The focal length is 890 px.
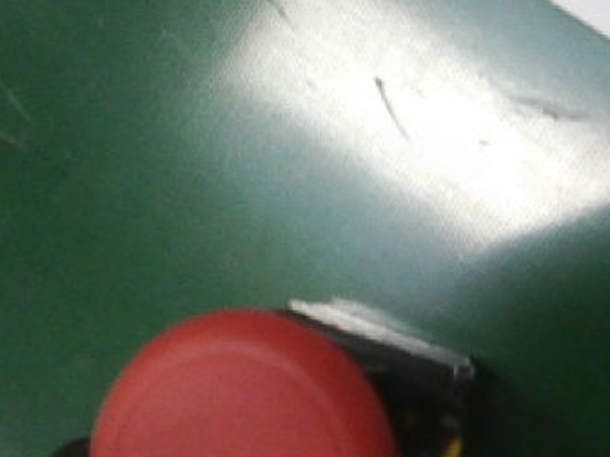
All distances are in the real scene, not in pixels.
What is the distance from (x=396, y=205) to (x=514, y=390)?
0.042m

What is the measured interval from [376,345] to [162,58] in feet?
0.254

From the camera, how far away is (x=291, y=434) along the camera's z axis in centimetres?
9.4

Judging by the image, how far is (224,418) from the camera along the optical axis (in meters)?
0.096

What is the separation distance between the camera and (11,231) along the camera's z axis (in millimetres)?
200

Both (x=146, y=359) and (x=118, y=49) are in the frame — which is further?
(x=118, y=49)

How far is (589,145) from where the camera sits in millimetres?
165

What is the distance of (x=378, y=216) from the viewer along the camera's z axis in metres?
0.176

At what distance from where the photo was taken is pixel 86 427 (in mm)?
191

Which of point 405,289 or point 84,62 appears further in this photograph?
point 84,62

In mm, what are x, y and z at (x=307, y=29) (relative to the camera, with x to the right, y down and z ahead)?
(1, -40, 184)

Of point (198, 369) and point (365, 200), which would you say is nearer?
point (198, 369)

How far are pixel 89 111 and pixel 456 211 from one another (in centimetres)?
8.3

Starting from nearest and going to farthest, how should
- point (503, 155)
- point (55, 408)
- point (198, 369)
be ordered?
point (198, 369)
point (503, 155)
point (55, 408)

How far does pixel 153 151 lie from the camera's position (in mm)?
192

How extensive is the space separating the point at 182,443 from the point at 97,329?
0.327ft

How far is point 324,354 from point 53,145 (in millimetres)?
120

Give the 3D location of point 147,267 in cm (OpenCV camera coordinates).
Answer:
(-3.3, 0.8, 19.0)

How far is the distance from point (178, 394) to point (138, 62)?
0.368ft

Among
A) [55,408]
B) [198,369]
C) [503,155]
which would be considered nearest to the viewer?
[198,369]

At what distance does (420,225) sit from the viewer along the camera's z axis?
0.570ft

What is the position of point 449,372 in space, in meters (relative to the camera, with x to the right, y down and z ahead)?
(0.027, 0.027, 0.164)

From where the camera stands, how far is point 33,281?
19.8 cm
